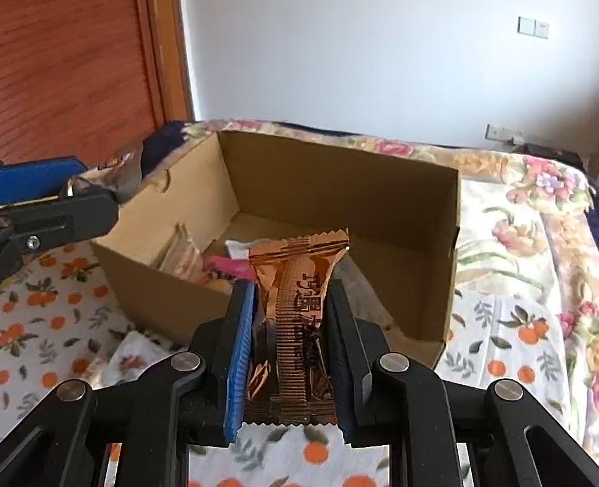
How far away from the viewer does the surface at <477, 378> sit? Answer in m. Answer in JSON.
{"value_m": 0.324}
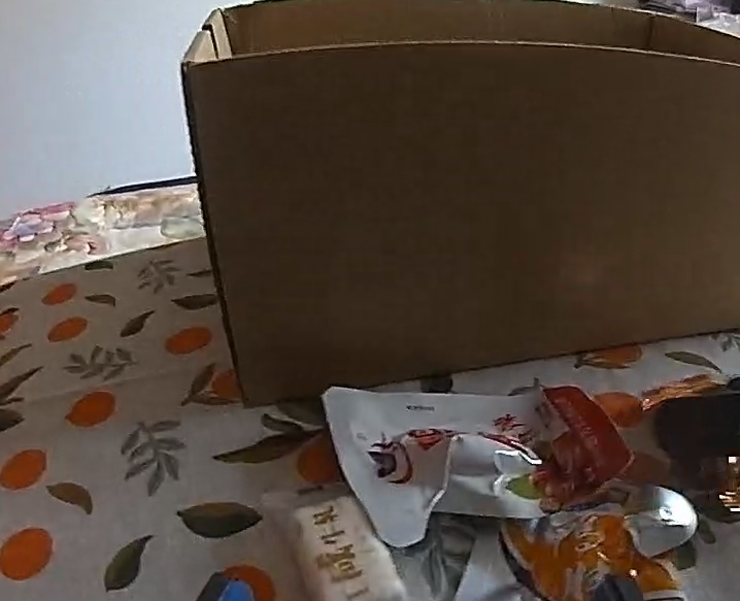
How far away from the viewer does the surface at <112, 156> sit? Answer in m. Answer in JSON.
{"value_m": 1.858}
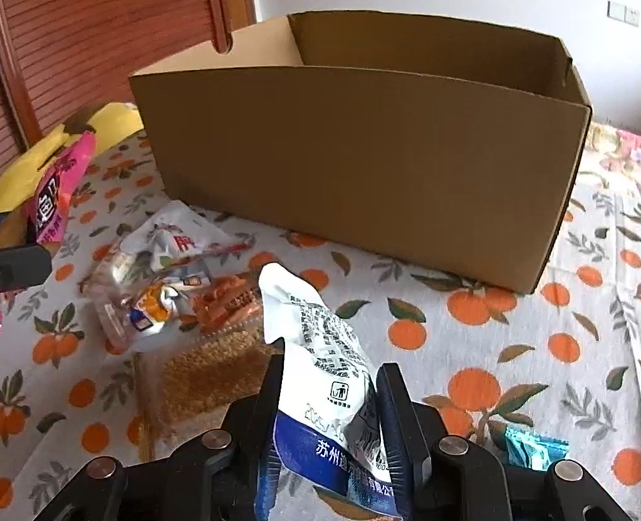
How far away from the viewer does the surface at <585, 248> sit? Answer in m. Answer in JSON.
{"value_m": 0.236}
